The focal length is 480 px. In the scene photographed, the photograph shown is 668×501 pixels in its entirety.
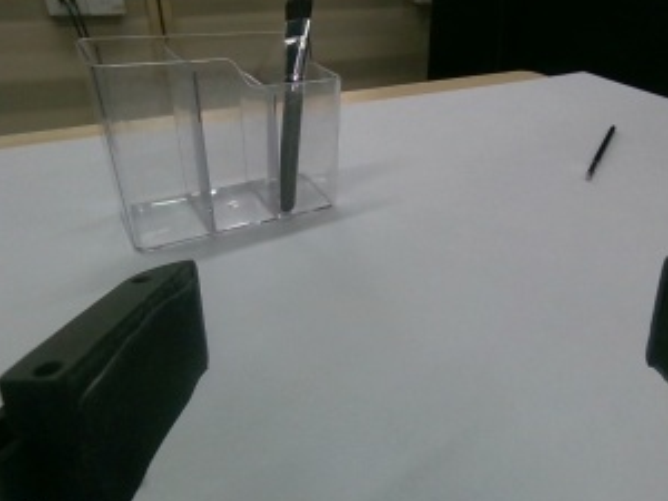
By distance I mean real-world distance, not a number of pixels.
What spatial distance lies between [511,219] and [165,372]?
28.3 cm

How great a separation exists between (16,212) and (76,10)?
1.171 m

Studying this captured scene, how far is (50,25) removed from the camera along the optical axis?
4.030 feet

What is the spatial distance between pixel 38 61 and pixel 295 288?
4.332 feet

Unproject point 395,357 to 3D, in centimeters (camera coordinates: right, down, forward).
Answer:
(2.8, 4.8, 21.4)

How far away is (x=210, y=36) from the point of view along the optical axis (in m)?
0.287

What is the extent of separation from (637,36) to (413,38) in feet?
3.097

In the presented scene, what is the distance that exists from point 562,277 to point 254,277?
17.2cm

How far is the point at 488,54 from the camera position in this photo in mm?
1493

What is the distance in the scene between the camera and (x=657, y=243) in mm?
299

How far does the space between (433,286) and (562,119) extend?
344mm

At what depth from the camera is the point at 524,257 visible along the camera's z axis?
28.2 cm

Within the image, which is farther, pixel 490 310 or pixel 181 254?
pixel 181 254

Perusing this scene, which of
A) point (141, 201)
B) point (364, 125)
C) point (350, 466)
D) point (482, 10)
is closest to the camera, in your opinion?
point (350, 466)

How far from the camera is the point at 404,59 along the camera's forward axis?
1.861 metres

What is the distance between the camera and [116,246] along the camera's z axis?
279mm

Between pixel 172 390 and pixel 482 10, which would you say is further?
pixel 482 10

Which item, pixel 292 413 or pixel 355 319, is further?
pixel 355 319

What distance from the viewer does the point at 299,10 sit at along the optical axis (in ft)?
0.975

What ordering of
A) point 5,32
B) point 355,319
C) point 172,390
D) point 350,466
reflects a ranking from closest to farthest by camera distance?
1. point 172,390
2. point 350,466
3. point 355,319
4. point 5,32

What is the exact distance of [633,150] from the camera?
1.414ft

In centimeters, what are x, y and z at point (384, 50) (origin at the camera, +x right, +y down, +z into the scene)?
(19.1, -75.6, 179.8)

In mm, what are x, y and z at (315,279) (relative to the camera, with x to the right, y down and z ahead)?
(-10, 15, 259)
